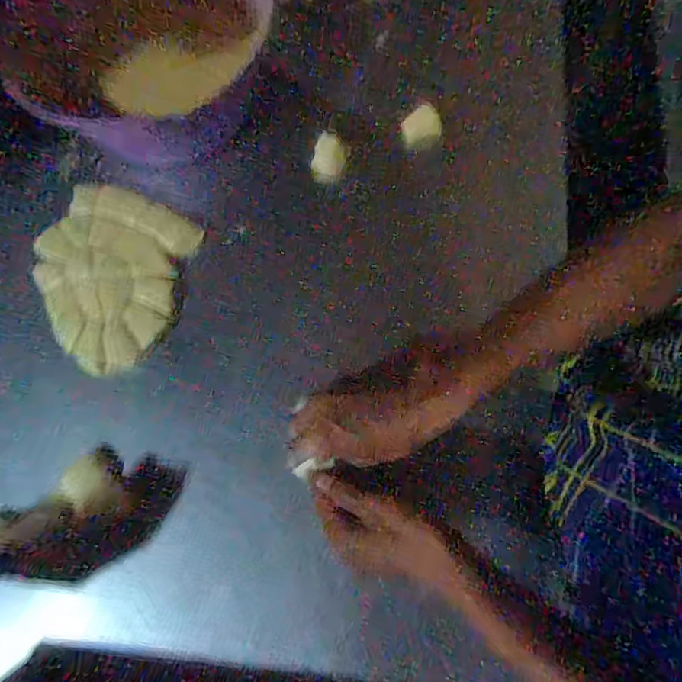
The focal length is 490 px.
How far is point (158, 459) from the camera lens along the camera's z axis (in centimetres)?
49.3

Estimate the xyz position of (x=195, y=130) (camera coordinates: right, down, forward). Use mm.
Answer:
(-153, -222, 515)

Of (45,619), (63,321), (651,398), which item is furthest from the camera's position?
(63,321)

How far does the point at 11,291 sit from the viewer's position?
0.528 metres

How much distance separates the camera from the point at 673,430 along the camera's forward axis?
0.307 meters

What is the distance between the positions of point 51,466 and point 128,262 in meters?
0.222

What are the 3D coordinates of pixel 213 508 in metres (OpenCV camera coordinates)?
(-0.126, 0.166, 0.486)

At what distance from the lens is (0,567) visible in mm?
459

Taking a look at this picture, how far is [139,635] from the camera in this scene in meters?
0.437

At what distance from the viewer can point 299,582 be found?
46.1cm

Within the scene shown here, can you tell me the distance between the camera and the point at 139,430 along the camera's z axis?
49.6 centimetres

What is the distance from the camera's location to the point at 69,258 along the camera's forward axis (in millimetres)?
531

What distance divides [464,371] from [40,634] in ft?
1.457

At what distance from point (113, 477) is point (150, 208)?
0.288 m

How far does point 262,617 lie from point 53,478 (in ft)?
0.799

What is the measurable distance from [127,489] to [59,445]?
83mm

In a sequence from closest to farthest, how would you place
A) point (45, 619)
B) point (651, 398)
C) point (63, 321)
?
1. point (651, 398)
2. point (45, 619)
3. point (63, 321)

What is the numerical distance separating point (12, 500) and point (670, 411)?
565mm

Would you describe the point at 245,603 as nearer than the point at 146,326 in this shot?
Yes

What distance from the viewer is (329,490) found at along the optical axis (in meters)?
0.403

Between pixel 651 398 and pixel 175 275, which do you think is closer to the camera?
pixel 651 398

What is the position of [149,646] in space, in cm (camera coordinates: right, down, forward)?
(-17.1, 27.2, 43.5)

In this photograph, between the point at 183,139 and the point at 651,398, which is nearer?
the point at 651,398
